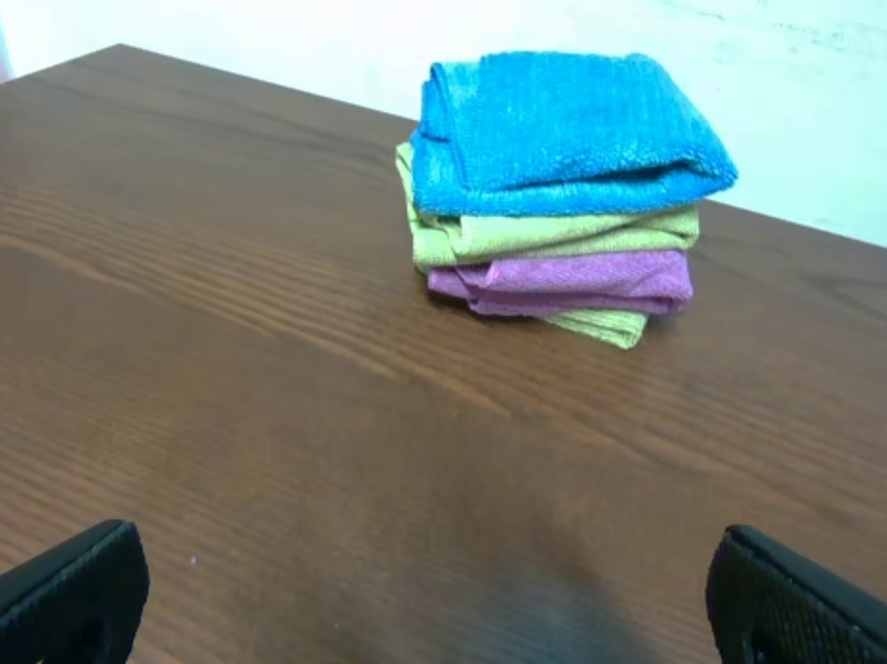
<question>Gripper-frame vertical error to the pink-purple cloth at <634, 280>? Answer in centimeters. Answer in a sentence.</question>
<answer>In the tool frame, the vertical correction needed to align with the pink-purple cloth at <634, 280> is 5.2 cm down.</answer>
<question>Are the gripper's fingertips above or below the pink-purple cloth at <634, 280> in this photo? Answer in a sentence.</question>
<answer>The gripper's fingertips appear below the pink-purple cloth at <634, 280> in the photo.</answer>
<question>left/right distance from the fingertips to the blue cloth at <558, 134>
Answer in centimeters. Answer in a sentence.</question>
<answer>Relative to the jaws, the side-to-side position of the blue cloth at <558, 134> is 7.2 cm right.</answer>
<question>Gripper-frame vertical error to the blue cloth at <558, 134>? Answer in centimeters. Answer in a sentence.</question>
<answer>The gripper's vertical error to the blue cloth at <558, 134>, expressed in its own frame, is 2.5 cm up.</answer>
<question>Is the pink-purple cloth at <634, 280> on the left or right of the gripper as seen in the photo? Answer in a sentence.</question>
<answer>Compared with the jaws, the pink-purple cloth at <634, 280> is off to the right.</answer>
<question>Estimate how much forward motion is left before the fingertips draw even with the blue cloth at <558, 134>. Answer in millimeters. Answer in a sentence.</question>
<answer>Along the gripper's pointing direction, the blue cloth at <558, 134> lies ahead of the fingertips by 266 mm.</answer>
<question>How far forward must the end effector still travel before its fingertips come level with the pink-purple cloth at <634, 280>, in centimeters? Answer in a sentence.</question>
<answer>To be level with the pink-purple cloth at <634, 280>, the gripper must still advance 25.4 cm.</answer>
